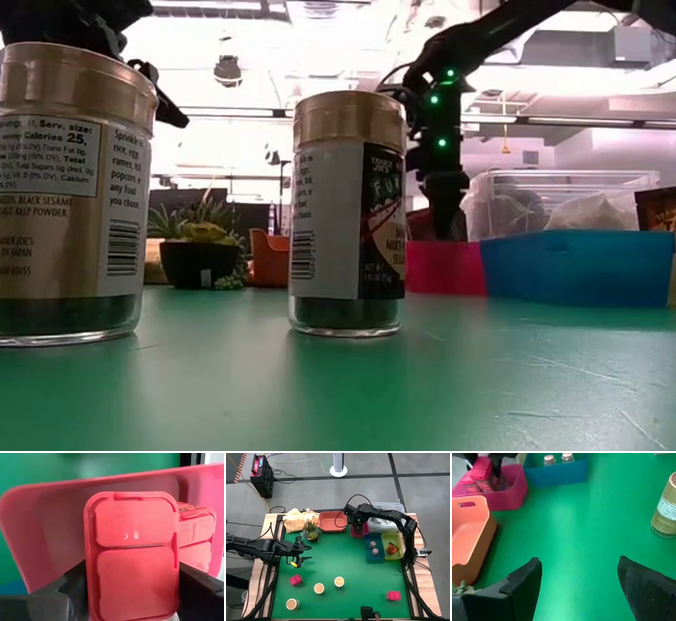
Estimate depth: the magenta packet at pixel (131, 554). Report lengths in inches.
2.8 in.
